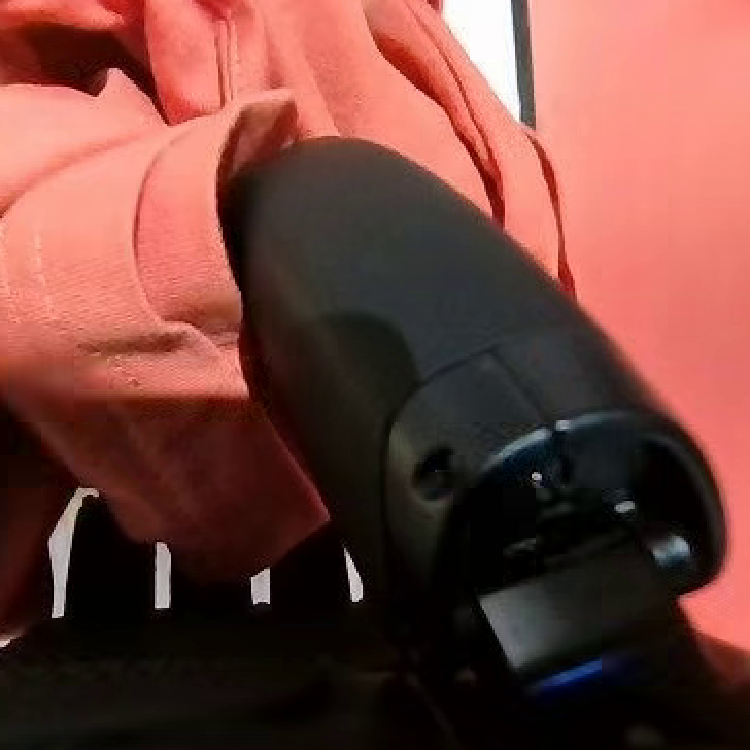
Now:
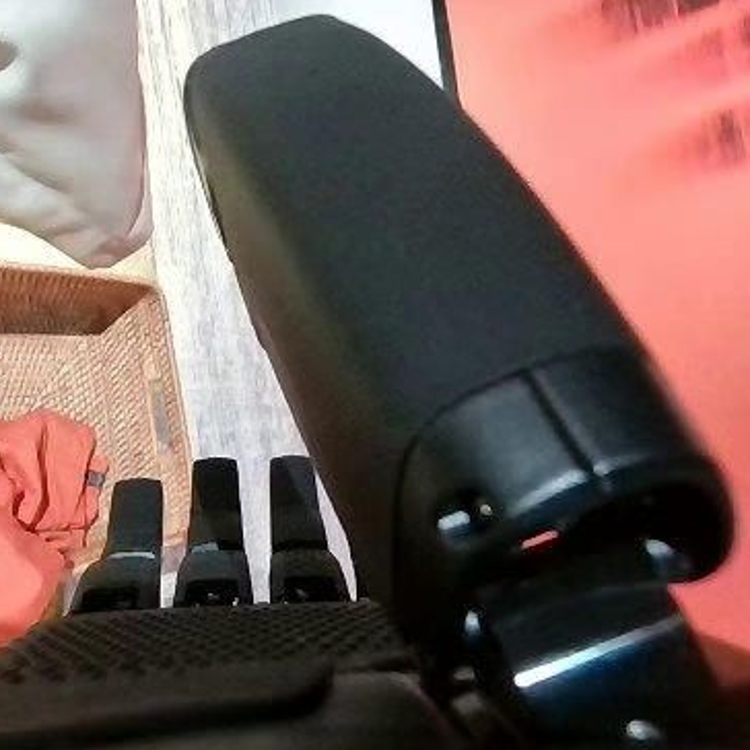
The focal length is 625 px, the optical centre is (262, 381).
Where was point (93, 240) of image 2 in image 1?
hidden
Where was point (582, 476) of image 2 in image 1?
on the gripper
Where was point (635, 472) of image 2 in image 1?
on the gripper
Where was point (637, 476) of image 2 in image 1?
on the gripper
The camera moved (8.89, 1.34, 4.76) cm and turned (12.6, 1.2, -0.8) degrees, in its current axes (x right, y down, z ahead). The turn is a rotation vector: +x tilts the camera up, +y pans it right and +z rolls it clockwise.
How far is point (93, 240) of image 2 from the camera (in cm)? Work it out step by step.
Same point in image 1: hidden, so can't triangulate
Depth by eye ≈ 74.2 cm
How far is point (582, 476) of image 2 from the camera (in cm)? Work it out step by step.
Same point in image 1: it moves with the camera, so can't triangulate
Depth by eye ≈ 5.3 cm
